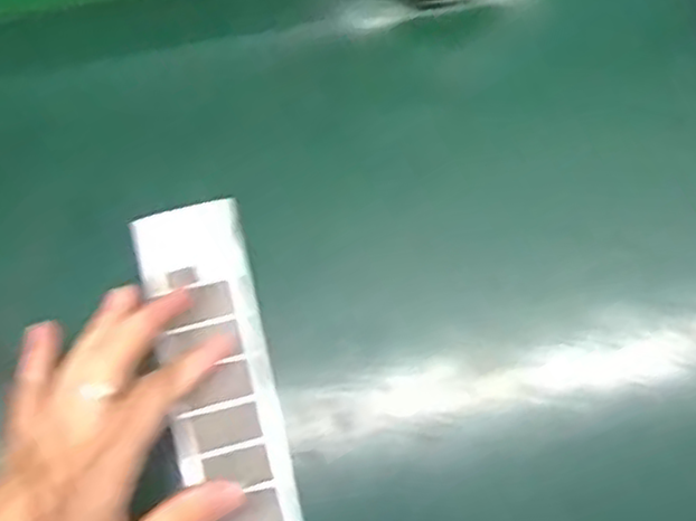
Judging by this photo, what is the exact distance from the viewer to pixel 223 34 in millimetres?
449

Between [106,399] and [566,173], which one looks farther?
[566,173]

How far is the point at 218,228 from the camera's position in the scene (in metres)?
0.423

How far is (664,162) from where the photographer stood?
0.432 metres

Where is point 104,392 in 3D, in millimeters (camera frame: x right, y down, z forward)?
(-111, 61, 367)

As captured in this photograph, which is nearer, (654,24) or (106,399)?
(106,399)

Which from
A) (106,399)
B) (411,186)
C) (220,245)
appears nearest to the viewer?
(106,399)

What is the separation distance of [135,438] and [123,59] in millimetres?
220

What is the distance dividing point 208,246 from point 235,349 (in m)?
0.058

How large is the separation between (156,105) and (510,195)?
21.0 centimetres

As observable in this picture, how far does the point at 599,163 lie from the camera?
1.451ft

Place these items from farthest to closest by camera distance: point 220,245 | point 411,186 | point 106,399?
point 411,186, point 220,245, point 106,399

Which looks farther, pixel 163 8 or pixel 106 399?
pixel 163 8

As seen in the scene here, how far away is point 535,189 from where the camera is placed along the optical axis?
0.453 meters

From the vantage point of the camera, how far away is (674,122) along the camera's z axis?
0.430 metres

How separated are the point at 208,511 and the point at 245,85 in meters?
0.233

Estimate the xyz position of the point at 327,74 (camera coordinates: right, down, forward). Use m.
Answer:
(-0.011, -0.106, 0.449)

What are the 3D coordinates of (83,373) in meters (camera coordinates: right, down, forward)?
(-0.122, 0.053, 0.371)

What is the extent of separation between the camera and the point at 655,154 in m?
0.433

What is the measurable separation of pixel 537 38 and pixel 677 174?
0.110 meters

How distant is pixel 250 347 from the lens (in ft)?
1.332

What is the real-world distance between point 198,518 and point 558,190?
263 millimetres

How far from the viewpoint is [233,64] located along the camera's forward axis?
1.476 feet
